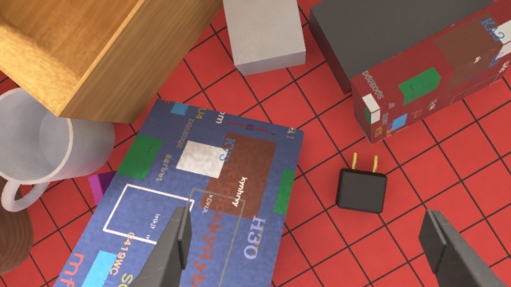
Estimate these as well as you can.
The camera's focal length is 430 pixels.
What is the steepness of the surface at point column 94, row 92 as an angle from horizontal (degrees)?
90°

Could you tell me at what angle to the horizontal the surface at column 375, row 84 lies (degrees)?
19°

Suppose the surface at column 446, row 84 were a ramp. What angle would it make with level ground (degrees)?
71°

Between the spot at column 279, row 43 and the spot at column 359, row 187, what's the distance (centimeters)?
15 cm

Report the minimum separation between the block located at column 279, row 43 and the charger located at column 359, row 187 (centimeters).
9 cm

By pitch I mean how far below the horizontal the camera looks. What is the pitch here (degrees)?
84°

